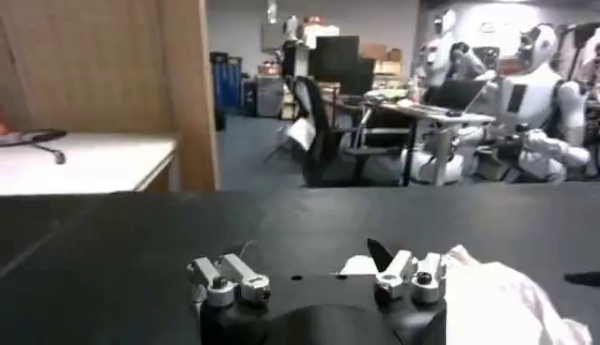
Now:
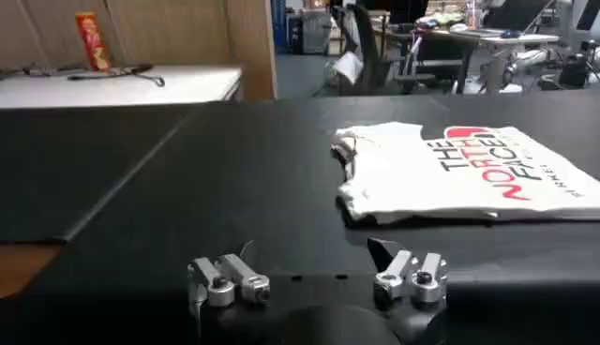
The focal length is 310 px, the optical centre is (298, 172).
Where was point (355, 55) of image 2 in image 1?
[308, 122]
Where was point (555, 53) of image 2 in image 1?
[490, 131]
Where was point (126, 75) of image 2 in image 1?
[22, 145]
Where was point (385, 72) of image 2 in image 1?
[337, 142]
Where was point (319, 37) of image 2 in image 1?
[273, 102]
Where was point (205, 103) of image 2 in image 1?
[108, 194]
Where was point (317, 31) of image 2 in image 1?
[271, 96]
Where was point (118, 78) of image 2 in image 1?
[10, 148]
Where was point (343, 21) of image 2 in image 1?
[295, 89]
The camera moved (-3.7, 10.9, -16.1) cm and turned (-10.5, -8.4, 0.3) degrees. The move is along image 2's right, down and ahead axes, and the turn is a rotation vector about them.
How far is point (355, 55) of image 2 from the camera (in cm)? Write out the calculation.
Same point in image 1: (308, 122)
Lens distortion: small
With the camera's turn undone = (308, 122) rotated by (10.5, 8.4, -0.3) degrees = (355, 60)
Shift in y = 60 − 55 = 5 px, too small to triangulate
Depth ≈ 374.5 cm
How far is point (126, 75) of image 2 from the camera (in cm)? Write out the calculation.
Same point in image 1: (22, 145)
Lens distortion: small
With the camera's turn undone = (22, 145) rotated by (10.5, 8.4, -0.3) degrees = (88, 94)
Shift in x = 88 − 126 = -38 px
Pixels from centre = 88 − 298 = -210 px
Depth = (focal length × move right − pixels from centre × move ahead) ÷ shift = (310 × (-3.7) − (-210) × (-16.1)) ÷ (-38) = (-1147 − 3381) ÷ (-38) = -4528 ÷ (-38) = 119.2 cm
